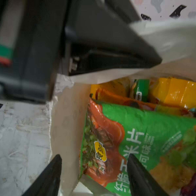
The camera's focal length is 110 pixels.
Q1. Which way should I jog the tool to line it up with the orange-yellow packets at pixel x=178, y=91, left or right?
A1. Right.

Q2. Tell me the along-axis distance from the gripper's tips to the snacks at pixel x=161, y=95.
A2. 8.5 centimetres.

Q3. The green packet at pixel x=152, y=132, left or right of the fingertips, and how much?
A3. Right 5.9 centimetres.

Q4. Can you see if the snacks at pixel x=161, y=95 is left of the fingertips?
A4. No.

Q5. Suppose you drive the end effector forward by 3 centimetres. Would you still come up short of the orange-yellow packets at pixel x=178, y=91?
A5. Yes.

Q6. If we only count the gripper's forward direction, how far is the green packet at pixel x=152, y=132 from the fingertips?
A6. 2.1 centimetres.

